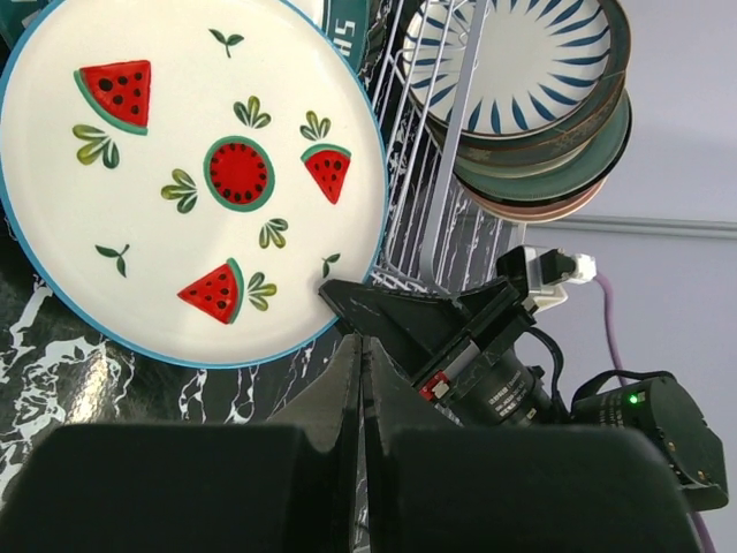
How much distance separates the camera from point x=409, y=372, in centimetres? -> 27.5 cm.
Estimate how far from the lens point x=374, y=120 is. Report lengths in centimetres. -> 29.0 cm.
Roughly how far is point x=302, y=52 from point x=409, y=372 in the actual scene, in centimetres? -> 20.3 cm.
Estimate how far point x=717, y=218 lies from point x=457, y=112 in the physical scene. Report lengths in centimetres. -> 82.1 cm.
What is the distance between point x=343, y=111 and point x=374, y=120, measured point to point, in centimetres? -> 2.1 cm.
